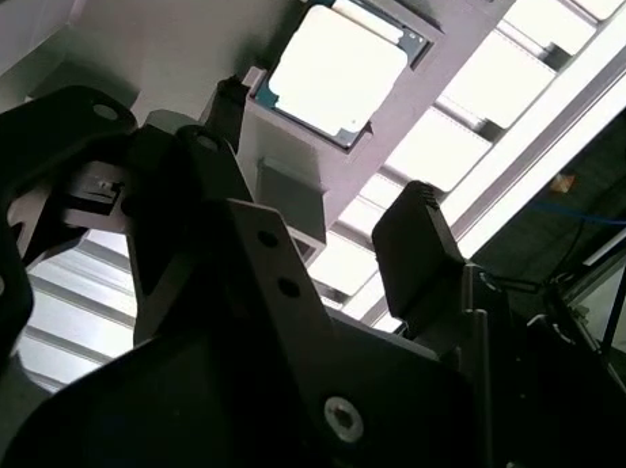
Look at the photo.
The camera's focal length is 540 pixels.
Give the depth of the surface at column 530, row 215 relative to the camera. Use m. Format: JSON

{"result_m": 1.284}

Which sits in front relative to the camera, the surface at column 484, row 426 or the surface at column 518, row 185? Format: JSON

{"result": "surface at column 484, row 426"}

Compare the surface at column 455, row 288 with the surface at column 557, row 257: which one is closer to the camera? Format: JSON

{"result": "surface at column 455, row 288"}

need distance the surface at column 530, row 215 to the surface at column 484, row 426
Use m. Format: JSON

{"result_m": 1.299}

Need depth of the surface at column 378, row 105 from the camera. Use m. Format: JSON

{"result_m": 0.210}

Along the viewing direction, how far away is the surface at column 467, row 156, in m? Format: JSON

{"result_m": 0.250}

Q: distance between the surface at column 378, row 105 and the surface at column 518, row 185, in m? Format: JSON

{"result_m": 0.091}

